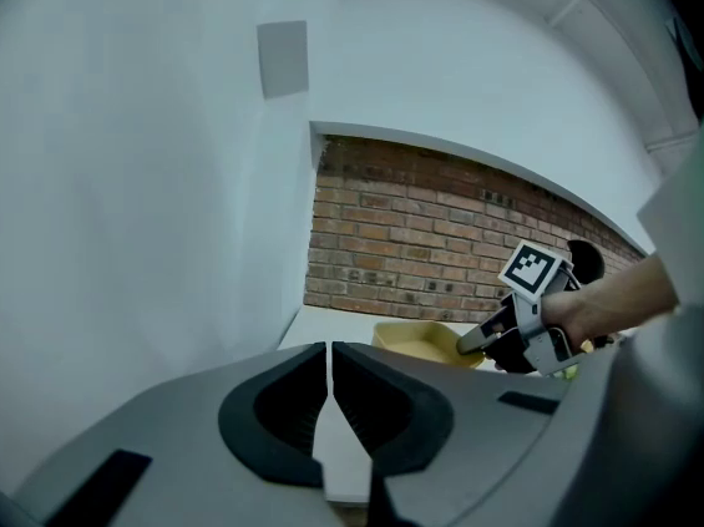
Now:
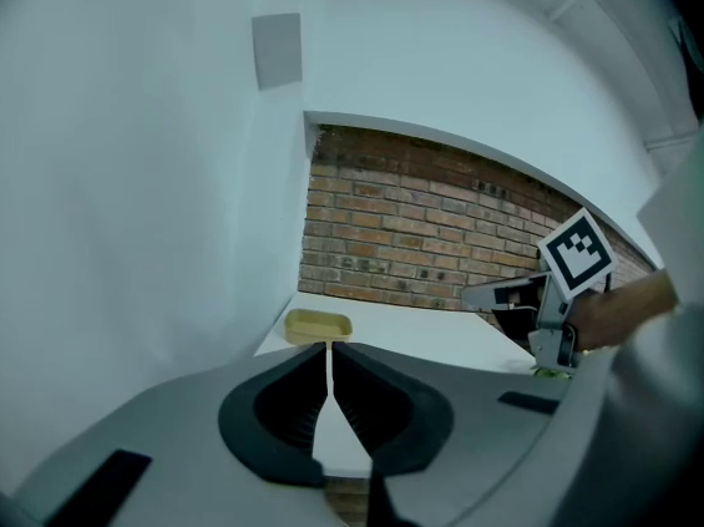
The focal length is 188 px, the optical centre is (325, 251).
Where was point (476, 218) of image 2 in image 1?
[483, 228]
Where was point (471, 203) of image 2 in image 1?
[478, 213]
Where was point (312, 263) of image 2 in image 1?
[318, 276]
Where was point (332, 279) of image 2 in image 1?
[338, 292]
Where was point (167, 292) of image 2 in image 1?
[171, 309]
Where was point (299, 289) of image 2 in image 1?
[305, 302]
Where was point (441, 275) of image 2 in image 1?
[449, 287]
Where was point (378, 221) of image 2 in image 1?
[385, 232]
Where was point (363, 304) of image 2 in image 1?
[370, 317]
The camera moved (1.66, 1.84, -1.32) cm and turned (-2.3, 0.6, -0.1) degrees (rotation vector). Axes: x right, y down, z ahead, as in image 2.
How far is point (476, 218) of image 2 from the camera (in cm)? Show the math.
In image 1: (483, 228)
Lens distortion: too large to triangulate
Estimated depth: about 68.1 cm
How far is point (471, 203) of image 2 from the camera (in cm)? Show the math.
In image 1: (478, 213)
Lens distortion: too large to triangulate
Estimated depth: about 67.7 cm
